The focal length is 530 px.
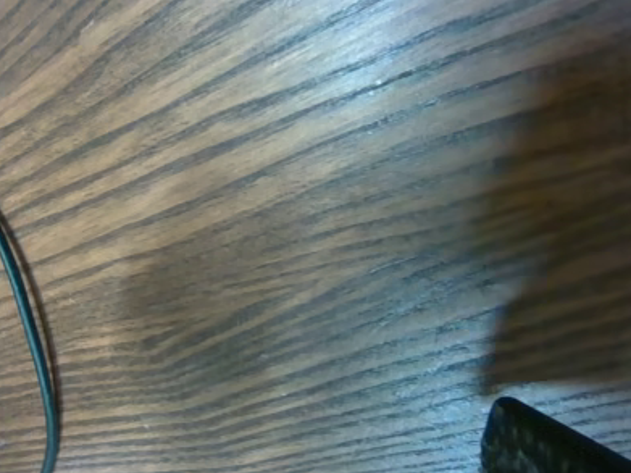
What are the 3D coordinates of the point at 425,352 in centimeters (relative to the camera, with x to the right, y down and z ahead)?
(2.2, 2.4, 11.4)

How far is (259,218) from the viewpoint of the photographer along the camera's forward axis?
0.114 meters

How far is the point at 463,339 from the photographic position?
0.365ft

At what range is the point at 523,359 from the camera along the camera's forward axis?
109 millimetres

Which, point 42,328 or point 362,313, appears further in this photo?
point 42,328

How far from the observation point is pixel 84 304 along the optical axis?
0.137 meters

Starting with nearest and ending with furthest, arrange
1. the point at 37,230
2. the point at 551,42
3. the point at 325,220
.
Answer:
the point at 551,42
the point at 325,220
the point at 37,230

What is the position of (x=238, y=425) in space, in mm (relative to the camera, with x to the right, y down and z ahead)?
(-21, 50, 136)

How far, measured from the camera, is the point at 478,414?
116 millimetres

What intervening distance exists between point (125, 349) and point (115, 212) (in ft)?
0.132

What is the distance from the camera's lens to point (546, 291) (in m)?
0.104

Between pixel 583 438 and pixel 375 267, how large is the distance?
4.5 centimetres

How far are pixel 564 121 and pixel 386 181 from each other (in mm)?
31

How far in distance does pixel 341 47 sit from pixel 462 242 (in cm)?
4.3

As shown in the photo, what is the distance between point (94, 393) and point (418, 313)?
0.324 feet

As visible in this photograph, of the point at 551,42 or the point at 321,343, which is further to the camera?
the point at 321,343

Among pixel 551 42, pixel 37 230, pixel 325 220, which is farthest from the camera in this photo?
pixel 37 230

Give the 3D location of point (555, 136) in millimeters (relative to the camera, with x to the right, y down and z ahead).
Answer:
(40, -17, 94)

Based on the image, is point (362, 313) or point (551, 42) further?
point (362, 313)

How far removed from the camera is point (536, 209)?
3.90 inches

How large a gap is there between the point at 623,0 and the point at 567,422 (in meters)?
0.076

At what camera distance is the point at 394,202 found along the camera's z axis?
0.105 meters

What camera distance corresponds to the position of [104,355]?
0.142 m
